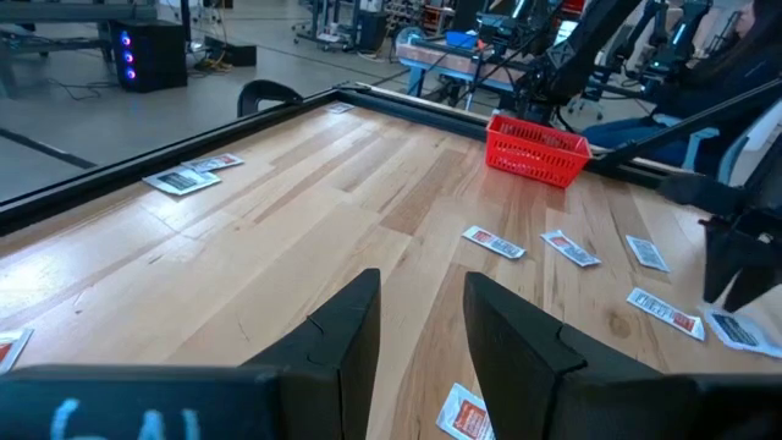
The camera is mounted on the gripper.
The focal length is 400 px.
[request] If the gripper's lateral error is its position minus the red-printed packet @ (688, 323)'s, with leftward positive in the camera view, is that error positive or negative? Answer in JSON.
[reply] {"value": "positive"}
[request] If the wrist camera were remounted upside down, on which side of the red-printed packet @ (688, 323) would the gripper show up in its photos, left or right? Answer in JSON.
[reply] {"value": "right"}
[request] Relative to the gripper in the camera image, which side does the thin white packet @ (477, 234) leave unoccupied, left or right? Answer in JSON.
[reply] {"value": "left"}
